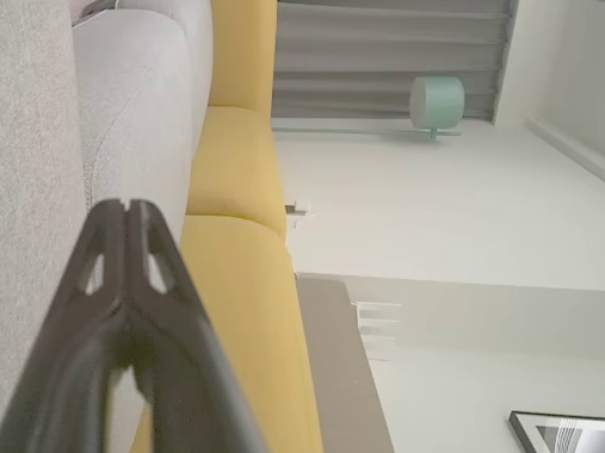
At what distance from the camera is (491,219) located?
2.74 meters

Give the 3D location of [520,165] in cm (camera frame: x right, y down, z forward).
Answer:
(107.2, -32.6, 339.2)

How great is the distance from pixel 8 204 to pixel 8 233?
0.51 inches

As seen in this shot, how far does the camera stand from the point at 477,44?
386.5 centimetres

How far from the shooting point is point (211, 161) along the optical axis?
2165mm

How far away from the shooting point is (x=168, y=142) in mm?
1038

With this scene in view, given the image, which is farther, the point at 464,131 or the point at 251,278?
the point at 464,131

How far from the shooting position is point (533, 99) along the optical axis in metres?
3.98

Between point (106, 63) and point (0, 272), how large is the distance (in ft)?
2.41

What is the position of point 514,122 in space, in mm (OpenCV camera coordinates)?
(1254, -653, 4034)

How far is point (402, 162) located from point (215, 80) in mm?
1080

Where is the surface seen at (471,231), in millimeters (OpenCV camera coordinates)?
(643, 13, 2617)

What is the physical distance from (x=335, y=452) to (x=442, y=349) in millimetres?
993

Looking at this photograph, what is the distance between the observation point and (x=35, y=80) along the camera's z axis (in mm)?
267

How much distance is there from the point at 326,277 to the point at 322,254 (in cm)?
14.7

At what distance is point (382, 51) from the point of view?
3835 millimetres

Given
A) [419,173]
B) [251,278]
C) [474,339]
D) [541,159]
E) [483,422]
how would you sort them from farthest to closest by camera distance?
[541,159] → [419,173] → [474,339] → [483,422] → [251,278]

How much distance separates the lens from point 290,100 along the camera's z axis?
3917mm

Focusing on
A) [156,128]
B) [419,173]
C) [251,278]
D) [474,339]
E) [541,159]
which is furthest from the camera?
[541,159]

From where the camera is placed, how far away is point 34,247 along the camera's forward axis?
27.2 cm

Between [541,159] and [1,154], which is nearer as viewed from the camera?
[1,154]

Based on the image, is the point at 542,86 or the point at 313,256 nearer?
the point at 313,256

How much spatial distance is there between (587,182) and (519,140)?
26.11 inches
